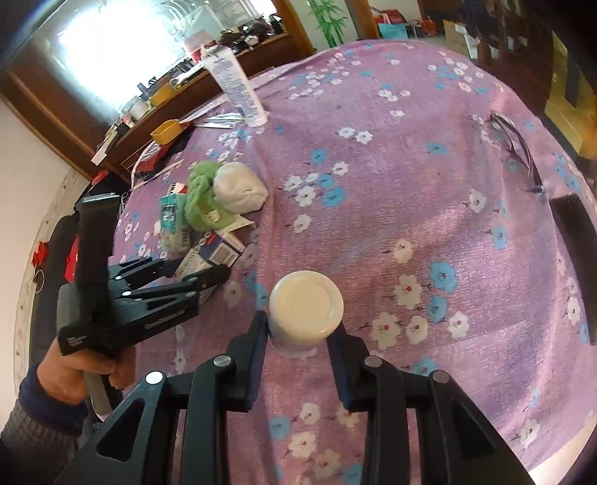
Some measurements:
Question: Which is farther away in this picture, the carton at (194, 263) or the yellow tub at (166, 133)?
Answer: The yellow tub is more distant.

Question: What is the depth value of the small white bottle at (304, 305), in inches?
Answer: About 3.9 inches from the camera.

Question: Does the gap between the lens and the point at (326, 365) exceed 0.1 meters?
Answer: yes

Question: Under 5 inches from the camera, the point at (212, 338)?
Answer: no

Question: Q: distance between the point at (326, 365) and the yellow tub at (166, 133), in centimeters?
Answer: About 54.4 centimeters.

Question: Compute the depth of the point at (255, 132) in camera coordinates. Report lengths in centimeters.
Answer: Estimated at 34.7 centimeters.

